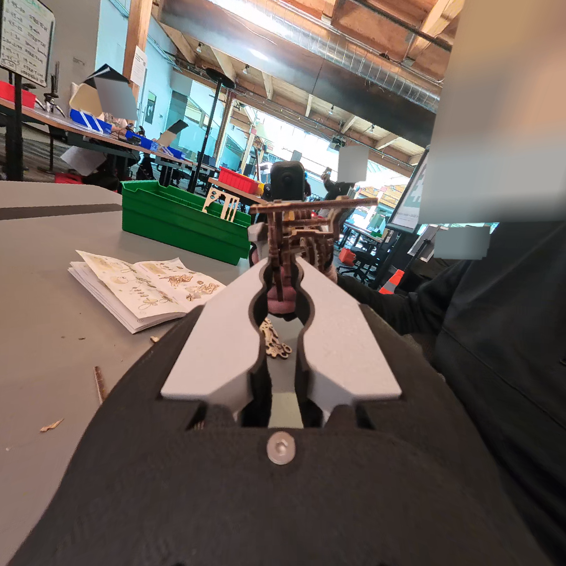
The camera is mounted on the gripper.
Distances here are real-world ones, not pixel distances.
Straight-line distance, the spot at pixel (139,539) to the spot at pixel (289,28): 174.9 in.
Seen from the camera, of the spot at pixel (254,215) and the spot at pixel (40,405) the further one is the spot at pixel (254,215).
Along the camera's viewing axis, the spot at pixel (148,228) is 20.9 in out.
